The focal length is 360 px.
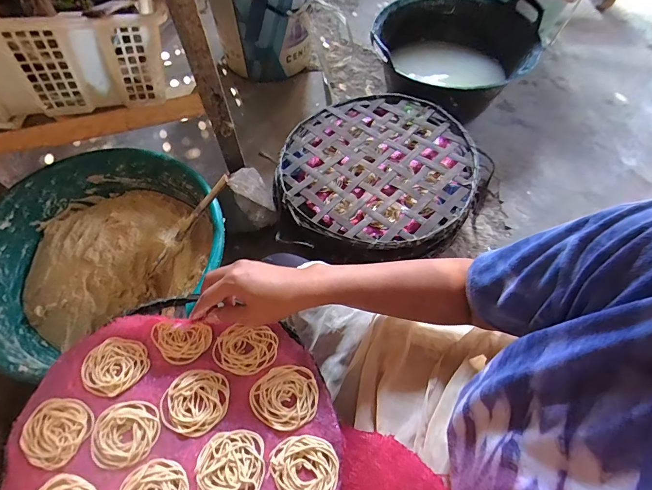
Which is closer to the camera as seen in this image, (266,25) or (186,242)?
(186,242)

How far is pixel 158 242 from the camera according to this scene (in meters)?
0.70

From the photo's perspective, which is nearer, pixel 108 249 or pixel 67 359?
pixel 67 359

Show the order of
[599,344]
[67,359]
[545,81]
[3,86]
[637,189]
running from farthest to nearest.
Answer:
[545,81] → [637,189] → [3,86] → [67,359] → [599,344]

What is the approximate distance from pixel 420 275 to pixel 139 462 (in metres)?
0.38

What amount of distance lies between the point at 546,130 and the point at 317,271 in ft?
3.04

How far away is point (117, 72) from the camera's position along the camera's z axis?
1.896 feet

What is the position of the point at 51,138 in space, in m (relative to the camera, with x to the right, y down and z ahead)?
(-0.499, -0.193, 0.650)

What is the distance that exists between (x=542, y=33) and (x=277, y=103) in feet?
2.62

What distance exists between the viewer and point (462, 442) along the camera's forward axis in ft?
1.13

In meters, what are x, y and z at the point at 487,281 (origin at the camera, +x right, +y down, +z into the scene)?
(0.172, 0.039, 0.386)

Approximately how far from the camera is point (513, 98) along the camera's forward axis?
1050 mm

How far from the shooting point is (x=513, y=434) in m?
0.29

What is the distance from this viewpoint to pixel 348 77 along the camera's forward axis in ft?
3.90

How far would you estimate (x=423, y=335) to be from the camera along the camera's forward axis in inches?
19.85

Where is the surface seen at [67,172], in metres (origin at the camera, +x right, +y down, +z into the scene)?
(-0.528, -0.147, 0.731)

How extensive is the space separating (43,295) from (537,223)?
106.8 centimetres

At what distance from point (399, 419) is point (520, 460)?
0.525 feet

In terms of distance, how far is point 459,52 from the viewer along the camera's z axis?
1.11 m

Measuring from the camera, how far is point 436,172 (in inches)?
30.05

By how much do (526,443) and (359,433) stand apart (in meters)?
0.20

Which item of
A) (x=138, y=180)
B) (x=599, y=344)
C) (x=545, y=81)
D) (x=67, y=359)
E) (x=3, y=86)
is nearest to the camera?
(x=599, y=344)

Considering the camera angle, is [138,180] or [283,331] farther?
[138,180]
